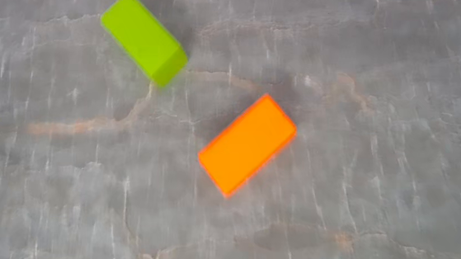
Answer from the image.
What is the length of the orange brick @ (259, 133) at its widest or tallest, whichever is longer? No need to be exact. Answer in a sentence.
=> The longest visible dimension of the orange brick @ (259, 133) is 6 cm.
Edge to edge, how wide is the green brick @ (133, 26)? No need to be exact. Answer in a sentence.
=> In reality, the green brick @ (133, 26) is 3 cm wide.
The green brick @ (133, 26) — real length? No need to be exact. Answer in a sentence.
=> Taking its longest dimension, the green brick @ (133, 26) measures about 7 cm.
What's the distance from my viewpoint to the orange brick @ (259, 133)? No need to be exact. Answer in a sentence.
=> The orange brick @ (259, 133) appears at a camera distance of 24 cm.
